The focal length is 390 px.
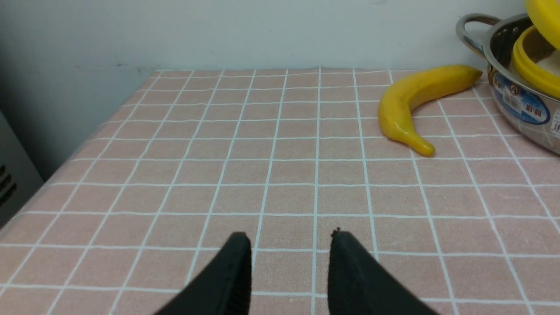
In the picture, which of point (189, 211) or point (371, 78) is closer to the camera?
point (189, 211)

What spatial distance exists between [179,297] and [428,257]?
0.783ft

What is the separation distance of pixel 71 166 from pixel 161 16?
0.793 feet

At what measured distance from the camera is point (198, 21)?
523 mm

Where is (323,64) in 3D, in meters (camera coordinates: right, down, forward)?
(0.058, -0.136, 0.545)

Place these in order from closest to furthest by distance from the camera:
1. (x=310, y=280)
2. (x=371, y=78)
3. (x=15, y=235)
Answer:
(x=310, y=280), (x=15, y=235), (x=371, y=78)

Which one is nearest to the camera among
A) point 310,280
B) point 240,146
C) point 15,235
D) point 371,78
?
point 310,280

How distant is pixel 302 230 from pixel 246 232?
0.043 m

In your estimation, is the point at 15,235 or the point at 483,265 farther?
the point at 15,235

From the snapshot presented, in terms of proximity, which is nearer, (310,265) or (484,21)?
(310,265)

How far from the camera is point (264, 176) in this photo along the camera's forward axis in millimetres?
365

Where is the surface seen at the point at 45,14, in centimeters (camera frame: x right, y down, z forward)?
(-31.9, -20.1, 53.5)

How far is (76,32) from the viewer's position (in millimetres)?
549

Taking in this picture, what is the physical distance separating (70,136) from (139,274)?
482mm

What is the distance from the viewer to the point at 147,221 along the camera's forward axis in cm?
32.6

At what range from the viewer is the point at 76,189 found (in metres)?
0.362

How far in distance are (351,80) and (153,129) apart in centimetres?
25.5

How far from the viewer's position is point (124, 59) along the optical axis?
56.9cm

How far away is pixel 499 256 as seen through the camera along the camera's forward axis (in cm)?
27.8

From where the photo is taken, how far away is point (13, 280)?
284 mm

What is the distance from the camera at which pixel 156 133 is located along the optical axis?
43.3cm

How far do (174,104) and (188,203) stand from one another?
187 millimetres

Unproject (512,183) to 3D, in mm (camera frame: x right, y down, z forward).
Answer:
(196, 18, 338)
